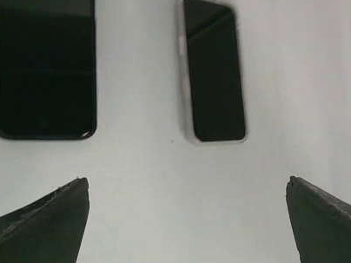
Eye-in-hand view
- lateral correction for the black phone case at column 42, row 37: left
